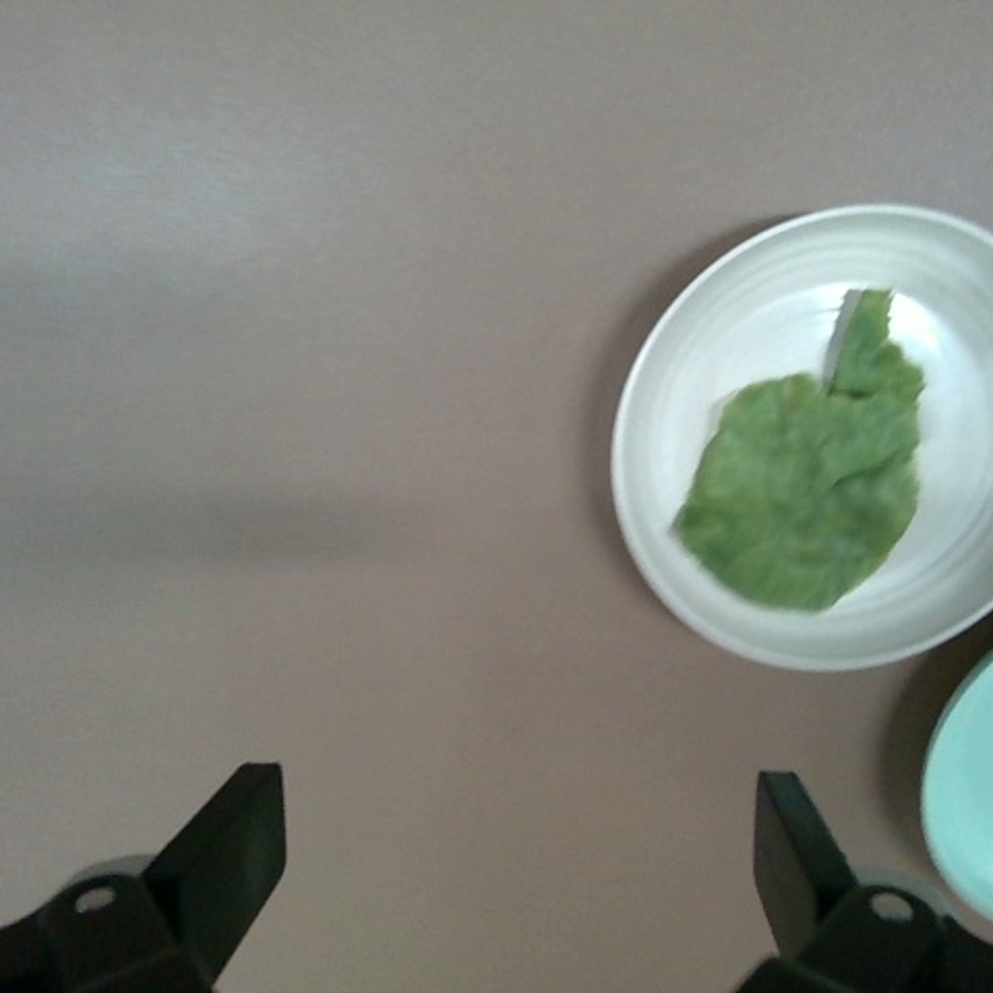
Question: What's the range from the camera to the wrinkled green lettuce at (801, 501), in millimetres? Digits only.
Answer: 347

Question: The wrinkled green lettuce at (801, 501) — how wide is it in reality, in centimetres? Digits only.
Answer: 11.7

